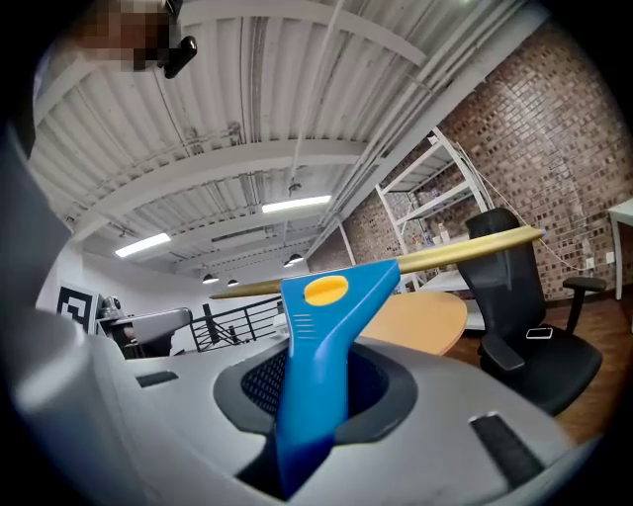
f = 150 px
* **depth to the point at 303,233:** 5370 millimetres
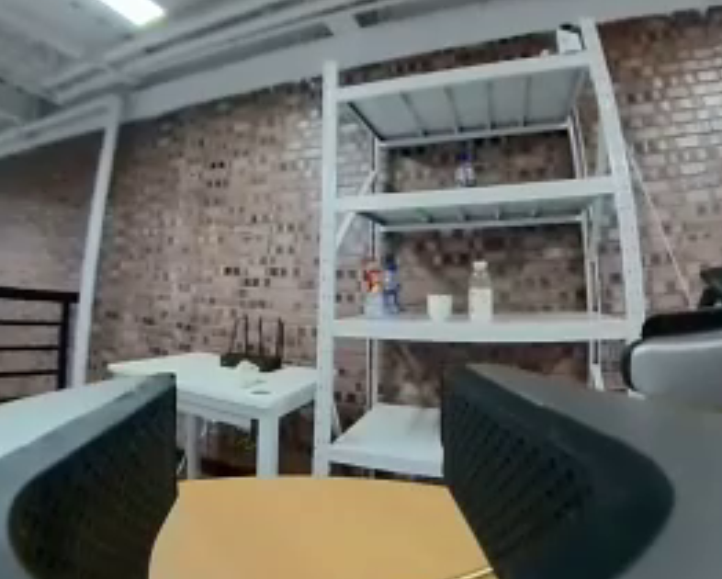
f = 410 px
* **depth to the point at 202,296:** 2558 millimetres
